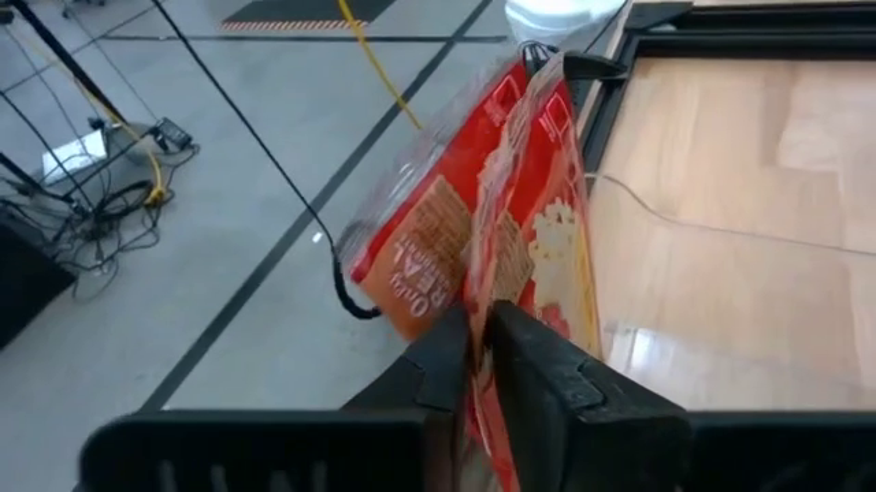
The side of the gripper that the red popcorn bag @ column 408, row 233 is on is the left.
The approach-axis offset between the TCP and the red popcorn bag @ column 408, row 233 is 0.6 inches.
